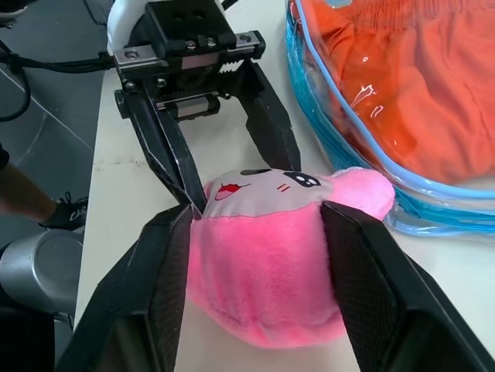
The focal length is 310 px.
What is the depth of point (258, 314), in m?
0.092
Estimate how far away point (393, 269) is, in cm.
6.3
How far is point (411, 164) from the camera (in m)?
0.159
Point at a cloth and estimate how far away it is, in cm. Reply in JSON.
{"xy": [258, 278], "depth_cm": 9.1}
